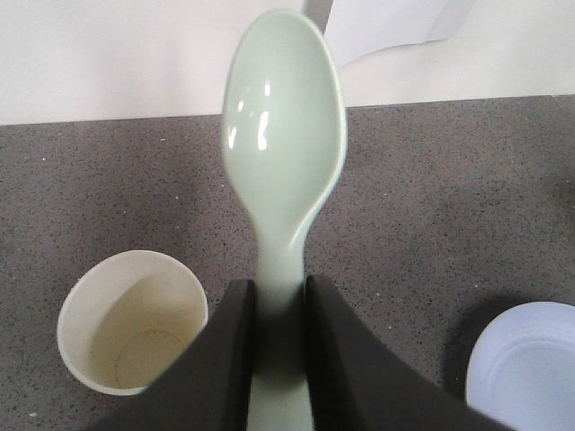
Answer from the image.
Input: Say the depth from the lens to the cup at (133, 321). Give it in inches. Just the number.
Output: 14.3
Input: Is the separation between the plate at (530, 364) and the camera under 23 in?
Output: Yes
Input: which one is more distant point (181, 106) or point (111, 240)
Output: point (181, 106)
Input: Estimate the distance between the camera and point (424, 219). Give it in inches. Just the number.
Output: 19.9
